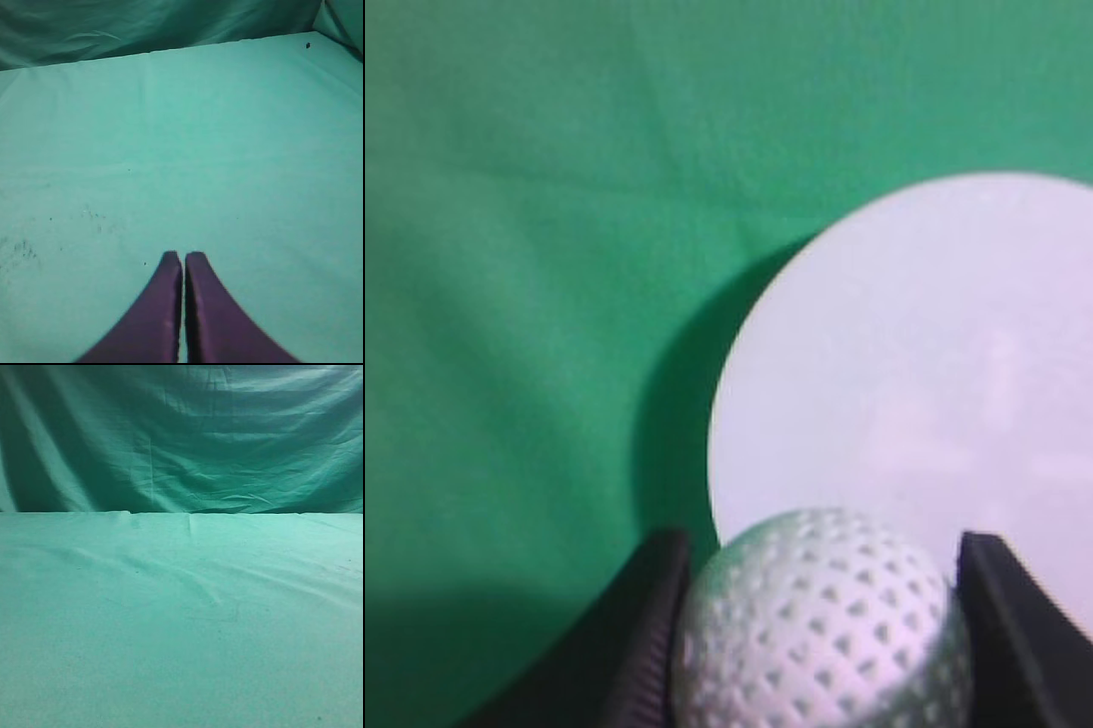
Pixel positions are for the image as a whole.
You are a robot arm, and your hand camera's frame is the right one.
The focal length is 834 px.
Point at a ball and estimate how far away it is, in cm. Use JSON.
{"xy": [825, 679], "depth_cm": 9.0}
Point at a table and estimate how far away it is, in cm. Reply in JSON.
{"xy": [457, 305], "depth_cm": 20.3}
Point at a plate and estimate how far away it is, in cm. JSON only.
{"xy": [1019, 390], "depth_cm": 17.6}
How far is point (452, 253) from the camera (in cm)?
20.3
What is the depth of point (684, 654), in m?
0.097
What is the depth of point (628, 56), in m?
0.199
